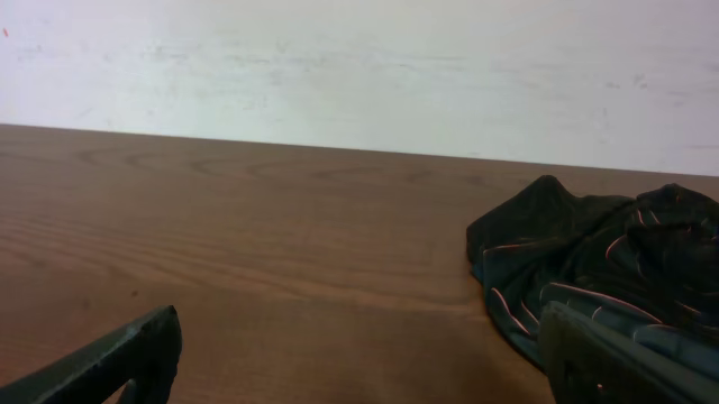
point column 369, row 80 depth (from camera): 0.55 m
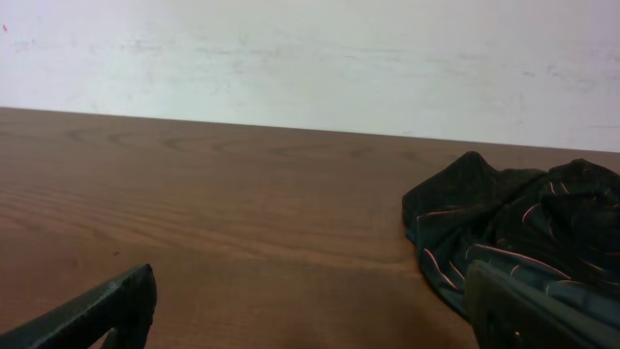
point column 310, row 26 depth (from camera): 0.52 m
